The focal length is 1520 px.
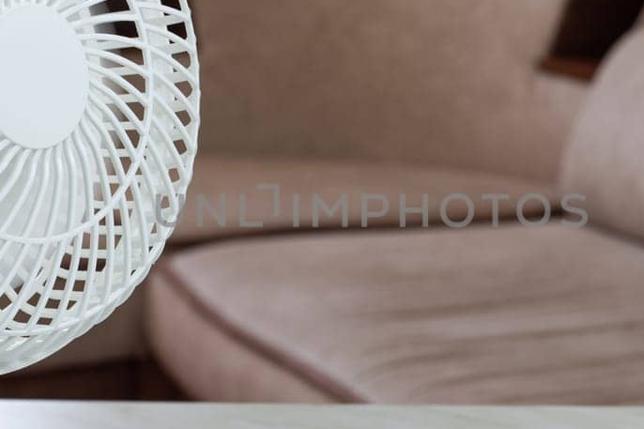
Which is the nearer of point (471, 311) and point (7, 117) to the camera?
point (7, 117)

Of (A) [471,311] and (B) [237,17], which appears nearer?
(A) [471,311]

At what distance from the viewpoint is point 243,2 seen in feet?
9.33

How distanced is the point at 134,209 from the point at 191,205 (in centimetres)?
182

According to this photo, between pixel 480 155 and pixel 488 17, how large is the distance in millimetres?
249

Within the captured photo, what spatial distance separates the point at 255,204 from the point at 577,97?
1.95 ft

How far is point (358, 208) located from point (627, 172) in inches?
18.7

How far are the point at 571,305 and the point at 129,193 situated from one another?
1.31 m

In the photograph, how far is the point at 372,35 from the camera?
9.28ft

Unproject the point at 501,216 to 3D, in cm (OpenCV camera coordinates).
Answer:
(28, 0, 238)

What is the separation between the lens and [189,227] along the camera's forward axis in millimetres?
2249

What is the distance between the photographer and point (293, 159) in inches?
111

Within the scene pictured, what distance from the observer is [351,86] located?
9.32 feet

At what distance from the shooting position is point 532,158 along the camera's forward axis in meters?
2.66

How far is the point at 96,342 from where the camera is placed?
2247 mm

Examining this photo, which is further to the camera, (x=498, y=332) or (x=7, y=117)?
(x=498, y=332)

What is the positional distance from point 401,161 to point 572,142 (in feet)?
2.07

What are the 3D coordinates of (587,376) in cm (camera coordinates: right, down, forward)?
(27, 16, 153)

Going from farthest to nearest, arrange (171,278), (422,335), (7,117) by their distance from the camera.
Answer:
(171,278) → (422,335) → (7,117)

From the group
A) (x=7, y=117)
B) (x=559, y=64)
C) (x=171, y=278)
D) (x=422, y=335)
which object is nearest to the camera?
(x=7, y=117)

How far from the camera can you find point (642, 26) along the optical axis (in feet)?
7.33

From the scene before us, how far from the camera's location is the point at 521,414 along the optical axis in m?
0.72

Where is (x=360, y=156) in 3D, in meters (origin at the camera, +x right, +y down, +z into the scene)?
(0.07, -0.11, 2.84)
